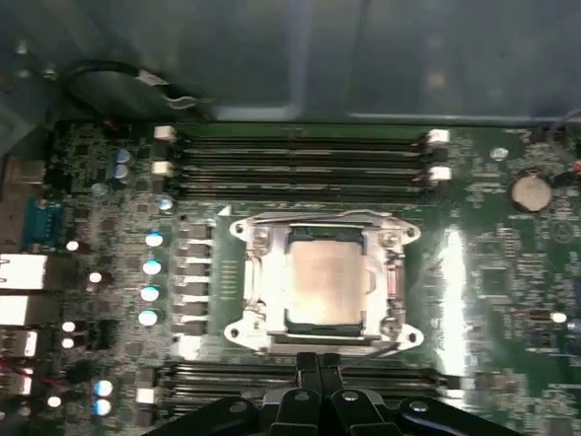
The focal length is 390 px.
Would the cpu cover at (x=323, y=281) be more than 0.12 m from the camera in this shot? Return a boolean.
true

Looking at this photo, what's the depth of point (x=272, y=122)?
It's about 22.8 cm away.

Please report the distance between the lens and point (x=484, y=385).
Roughly 20.0 cm.

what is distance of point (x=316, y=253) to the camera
Its depth is about 20.7 cm.

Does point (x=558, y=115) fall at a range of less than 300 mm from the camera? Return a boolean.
true

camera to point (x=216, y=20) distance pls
I'd say 14.8 cm.

